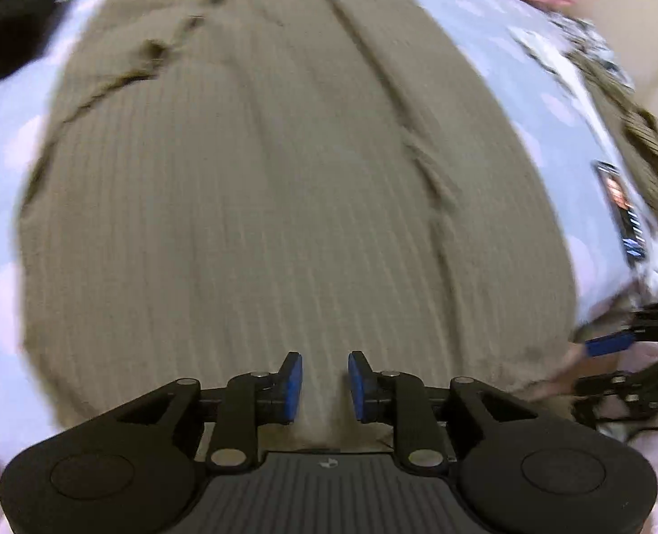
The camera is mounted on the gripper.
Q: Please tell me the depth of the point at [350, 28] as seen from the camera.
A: 314 mm
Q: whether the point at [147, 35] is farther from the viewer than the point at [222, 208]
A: Yes
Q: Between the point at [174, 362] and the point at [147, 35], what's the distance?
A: 323 mm
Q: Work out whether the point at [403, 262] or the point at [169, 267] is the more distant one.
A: The point at [403, 262]
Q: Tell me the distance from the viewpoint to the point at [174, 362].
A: 177 mm
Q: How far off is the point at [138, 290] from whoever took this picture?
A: 184 mm
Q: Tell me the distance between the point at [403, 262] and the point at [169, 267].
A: 151 mm
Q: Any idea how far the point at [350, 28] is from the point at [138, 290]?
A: 343 mm
